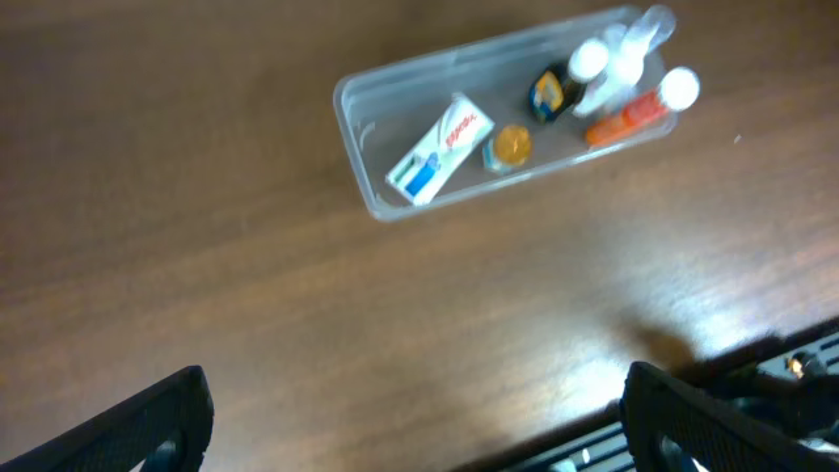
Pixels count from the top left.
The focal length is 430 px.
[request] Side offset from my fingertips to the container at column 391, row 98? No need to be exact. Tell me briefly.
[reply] About 0.03m to the left, I think.
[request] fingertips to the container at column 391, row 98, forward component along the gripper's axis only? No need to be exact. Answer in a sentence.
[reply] That'd be 0.38m.
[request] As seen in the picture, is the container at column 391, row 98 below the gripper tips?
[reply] No.
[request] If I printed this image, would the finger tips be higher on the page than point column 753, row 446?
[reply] Yes.
